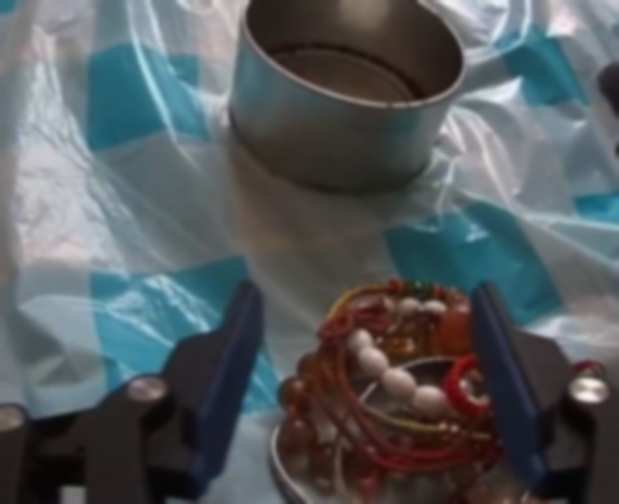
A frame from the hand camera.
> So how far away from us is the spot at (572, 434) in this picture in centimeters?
I'd estimate 7.0 cm.
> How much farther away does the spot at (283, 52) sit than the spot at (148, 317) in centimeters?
Roughly 6.9 cm.
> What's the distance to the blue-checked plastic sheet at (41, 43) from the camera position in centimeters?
I'd estimate 20.3 cm.
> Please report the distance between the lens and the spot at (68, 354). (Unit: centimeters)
Depth: 13.3 cm.
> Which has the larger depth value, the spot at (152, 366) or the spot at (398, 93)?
The spot at (398, 93) is deeper.
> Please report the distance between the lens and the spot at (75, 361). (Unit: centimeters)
It's 13.2 cm away.
